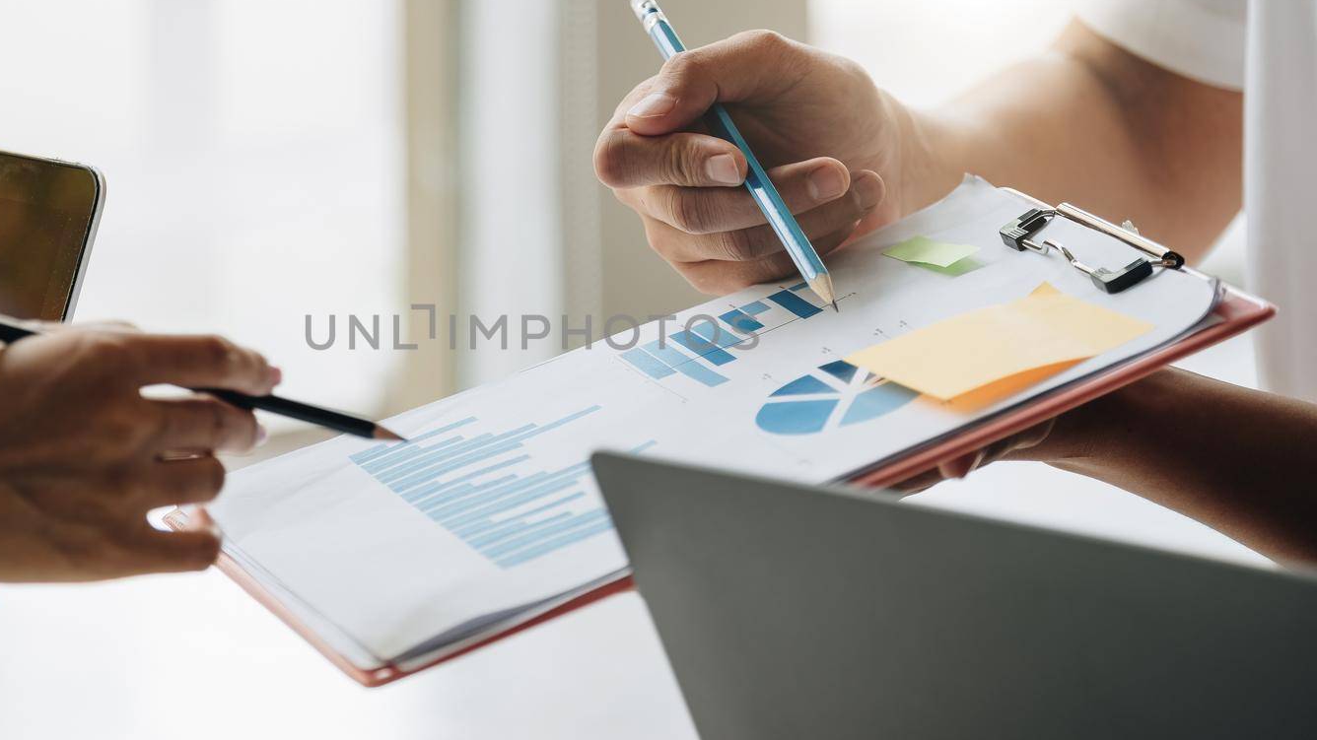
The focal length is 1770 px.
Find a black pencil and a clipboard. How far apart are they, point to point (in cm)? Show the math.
Black pencil: pixel (16, 329), depth ≈ 48.1 cm
Clipboard: pixel (898, 463), depth ≈ 51.6 cm
Offset in the image plane ≈ 25.0 cm
Depth offset = 51.6 - 48.1 = 3.5 cm
Distance = √(offset in the image plane² + depth offset²) = √(25.0² + 3.5²) = 25.2 cm
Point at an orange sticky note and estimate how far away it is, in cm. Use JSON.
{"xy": [1001, 343], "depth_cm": 55.9}
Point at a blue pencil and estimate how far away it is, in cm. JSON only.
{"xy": [756, 168], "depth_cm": 69.5}
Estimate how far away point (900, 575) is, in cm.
40.9
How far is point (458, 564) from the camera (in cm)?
51.4
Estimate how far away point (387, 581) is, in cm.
51.2
